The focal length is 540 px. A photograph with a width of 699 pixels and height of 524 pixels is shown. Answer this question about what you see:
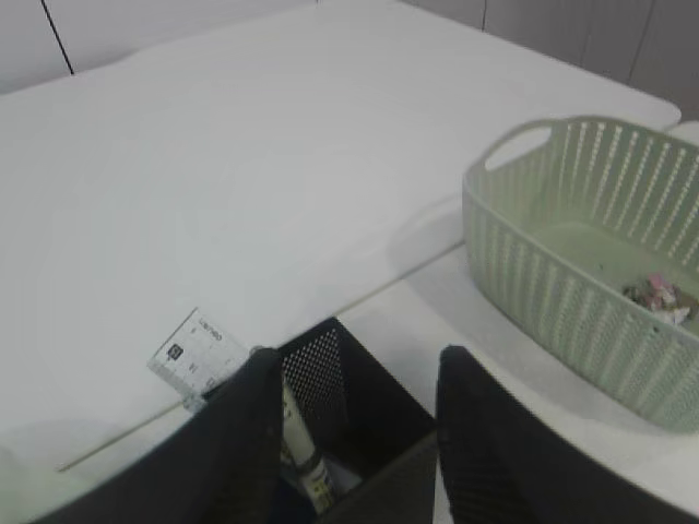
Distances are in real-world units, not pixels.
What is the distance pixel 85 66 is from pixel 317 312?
57.3 cm

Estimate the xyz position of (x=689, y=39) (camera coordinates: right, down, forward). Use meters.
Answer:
(0.895, -0.540, 1.427)

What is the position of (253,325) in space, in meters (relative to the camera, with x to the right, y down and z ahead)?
(-0.068, 0.058, 0.381)

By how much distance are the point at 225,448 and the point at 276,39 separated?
0.778 m

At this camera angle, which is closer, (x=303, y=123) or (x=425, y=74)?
(x=303, y=123)

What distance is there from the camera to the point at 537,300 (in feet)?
1.048

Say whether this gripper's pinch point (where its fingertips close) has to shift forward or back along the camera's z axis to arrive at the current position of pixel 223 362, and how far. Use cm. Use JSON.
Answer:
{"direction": "forward", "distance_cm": 9.9}

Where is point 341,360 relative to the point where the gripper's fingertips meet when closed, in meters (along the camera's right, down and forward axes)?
(-0.007, 0.024, 0.137)

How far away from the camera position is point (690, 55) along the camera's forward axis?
4.734 feet

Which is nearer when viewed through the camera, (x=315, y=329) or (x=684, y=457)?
(x=315, y=329)

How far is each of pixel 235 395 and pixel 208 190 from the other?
435 millimetres

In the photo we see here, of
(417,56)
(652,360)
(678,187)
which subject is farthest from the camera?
(417,56)

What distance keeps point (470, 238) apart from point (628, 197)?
0.462ft

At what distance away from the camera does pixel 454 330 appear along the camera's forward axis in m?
0.368

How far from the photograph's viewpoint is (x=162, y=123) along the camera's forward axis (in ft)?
2.002

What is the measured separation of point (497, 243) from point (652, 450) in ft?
0.456

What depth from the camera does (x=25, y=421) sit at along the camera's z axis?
335 mm

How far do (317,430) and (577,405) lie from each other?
15.5 cm

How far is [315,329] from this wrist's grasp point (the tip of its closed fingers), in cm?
12.1

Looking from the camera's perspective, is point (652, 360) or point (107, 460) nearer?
point (652, 360)

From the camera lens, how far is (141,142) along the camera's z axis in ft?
1.909

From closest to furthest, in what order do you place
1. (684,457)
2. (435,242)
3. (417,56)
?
(684,457) → (435,242) → (417,56)

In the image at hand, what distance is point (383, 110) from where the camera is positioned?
60.5 centimetres

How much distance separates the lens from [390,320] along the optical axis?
1.242 ft

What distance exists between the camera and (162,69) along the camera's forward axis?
2.374 feet

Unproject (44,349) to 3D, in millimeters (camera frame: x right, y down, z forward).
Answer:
(-213, 73, 377)

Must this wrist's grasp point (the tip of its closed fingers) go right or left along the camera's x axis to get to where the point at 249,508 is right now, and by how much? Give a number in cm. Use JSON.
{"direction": "left", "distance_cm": 1.9}
